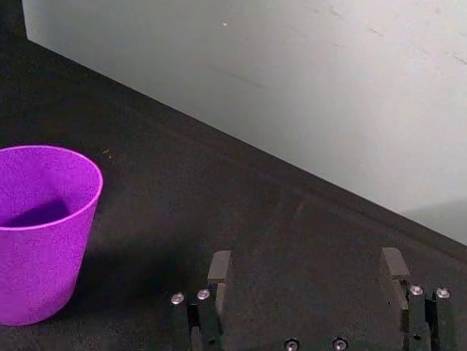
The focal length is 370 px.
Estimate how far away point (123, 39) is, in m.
0.803
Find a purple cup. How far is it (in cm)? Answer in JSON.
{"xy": [39, 190], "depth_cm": 21.4}
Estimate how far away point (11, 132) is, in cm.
33.6
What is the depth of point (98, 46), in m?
0.831
